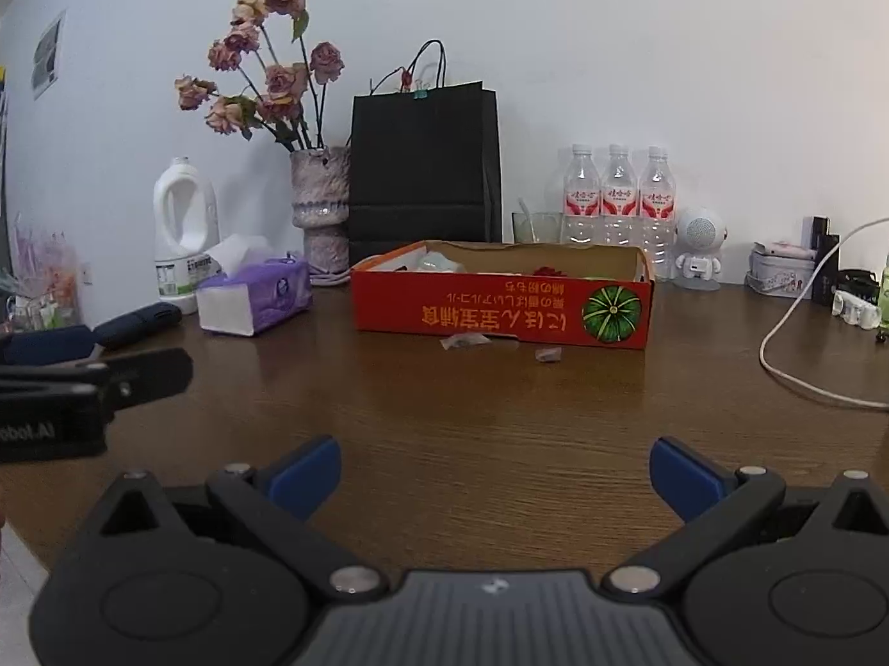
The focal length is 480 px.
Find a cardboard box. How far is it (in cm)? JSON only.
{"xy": [599, 303], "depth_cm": 45.5}
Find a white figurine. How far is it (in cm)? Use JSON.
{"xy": [699, 228], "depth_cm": 69.5}
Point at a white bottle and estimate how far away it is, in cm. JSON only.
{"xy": [183, 196], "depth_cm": 60.7}
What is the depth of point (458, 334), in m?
0.496
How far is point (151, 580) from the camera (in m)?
0.045
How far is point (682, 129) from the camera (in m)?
0.718
